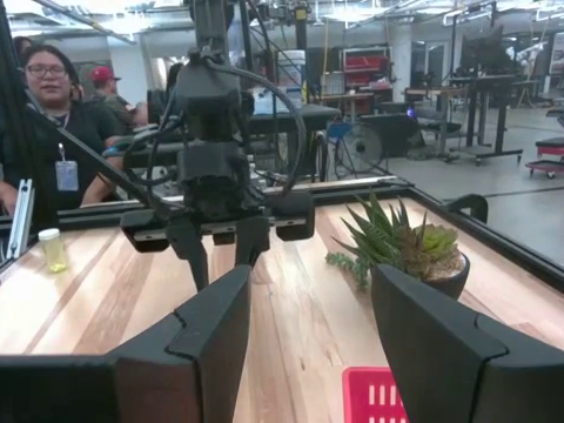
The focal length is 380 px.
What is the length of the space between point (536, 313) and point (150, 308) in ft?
1.431

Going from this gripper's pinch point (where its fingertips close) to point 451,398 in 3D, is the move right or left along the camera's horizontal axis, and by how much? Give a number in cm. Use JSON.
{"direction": "right", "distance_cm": 2.1}

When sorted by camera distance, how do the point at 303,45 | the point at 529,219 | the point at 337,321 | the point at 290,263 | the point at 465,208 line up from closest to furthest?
1. the point at 337,321
2. the point at 290,263
3. the point at 465,208
4. the point at 303,45
5. the point at 529,219

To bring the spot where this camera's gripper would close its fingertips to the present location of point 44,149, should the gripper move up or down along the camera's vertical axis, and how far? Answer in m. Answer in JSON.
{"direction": "up", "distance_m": 0.135}

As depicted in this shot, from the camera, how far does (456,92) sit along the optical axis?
4.149 m

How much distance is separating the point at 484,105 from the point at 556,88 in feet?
2.375

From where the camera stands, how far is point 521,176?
353.3 centimetres

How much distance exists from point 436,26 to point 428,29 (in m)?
0.090

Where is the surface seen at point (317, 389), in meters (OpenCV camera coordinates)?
(0.031, 0.154, 0.328)

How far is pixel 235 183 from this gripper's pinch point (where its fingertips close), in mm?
244

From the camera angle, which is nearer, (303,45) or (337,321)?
(337,321)

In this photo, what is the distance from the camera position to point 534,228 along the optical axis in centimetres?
268.0

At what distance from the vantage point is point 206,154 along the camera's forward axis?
333 mm

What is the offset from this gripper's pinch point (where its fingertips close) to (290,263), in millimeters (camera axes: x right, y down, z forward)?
(4, 56, 445)

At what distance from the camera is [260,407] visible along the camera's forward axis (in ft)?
1.026

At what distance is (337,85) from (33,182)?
12.691ft

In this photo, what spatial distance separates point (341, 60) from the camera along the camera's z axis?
13.616 feet

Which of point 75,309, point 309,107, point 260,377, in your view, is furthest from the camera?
point 309,107

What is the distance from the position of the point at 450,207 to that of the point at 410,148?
12.718 feet

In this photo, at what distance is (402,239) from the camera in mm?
384

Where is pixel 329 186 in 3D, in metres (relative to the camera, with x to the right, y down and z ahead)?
(0.107, -0.057, 0.863)

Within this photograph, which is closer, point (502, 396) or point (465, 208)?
point (502, 396)

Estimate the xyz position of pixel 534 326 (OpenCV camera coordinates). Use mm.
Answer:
(259, 118, 392)

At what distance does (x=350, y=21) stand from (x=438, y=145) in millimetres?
1651

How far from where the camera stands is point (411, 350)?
0.269ft

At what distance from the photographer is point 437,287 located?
1.259 feet
